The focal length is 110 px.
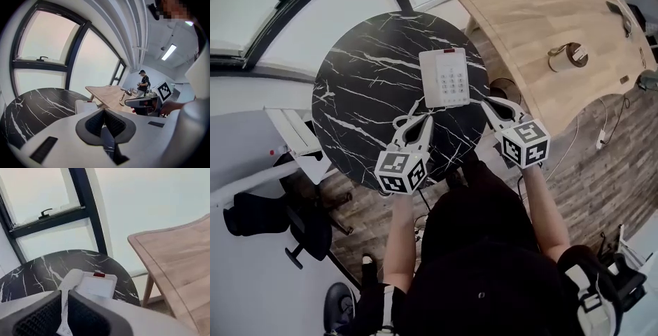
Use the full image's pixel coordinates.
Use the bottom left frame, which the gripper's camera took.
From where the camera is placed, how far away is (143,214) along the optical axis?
3.339ft

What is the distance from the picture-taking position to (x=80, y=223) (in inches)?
37.57

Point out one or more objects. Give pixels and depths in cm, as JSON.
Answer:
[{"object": "phone", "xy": [93, 285], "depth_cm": 33.8}]

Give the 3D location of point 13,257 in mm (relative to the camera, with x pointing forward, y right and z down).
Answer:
(922, -942, 83)

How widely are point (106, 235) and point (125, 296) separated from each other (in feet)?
2.37

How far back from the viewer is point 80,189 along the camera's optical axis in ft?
2.52

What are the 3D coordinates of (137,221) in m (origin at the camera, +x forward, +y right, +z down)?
(1.046, 0.301, -0.267)

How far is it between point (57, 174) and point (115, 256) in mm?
954

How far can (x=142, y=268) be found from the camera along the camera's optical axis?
51.77 inches

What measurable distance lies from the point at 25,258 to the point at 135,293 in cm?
123.6

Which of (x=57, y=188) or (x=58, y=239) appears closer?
(x=57, y=188)

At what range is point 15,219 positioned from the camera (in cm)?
88.2

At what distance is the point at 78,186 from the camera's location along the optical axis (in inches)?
29.89

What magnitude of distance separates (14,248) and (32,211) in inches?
18.75

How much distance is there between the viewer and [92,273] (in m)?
0.37

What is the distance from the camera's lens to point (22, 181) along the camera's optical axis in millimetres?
715

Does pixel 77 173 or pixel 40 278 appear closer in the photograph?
pixel 40 278

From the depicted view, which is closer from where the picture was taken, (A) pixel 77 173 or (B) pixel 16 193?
(A) pixel 77 173
